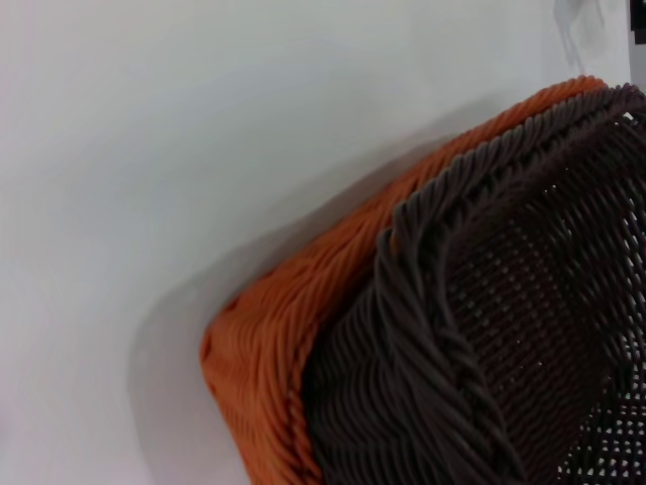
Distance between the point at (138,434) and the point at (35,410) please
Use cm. 4.7 centimeters.
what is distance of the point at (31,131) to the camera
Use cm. 21.8 centimeters.
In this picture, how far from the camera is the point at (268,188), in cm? 30.0 centimeters.
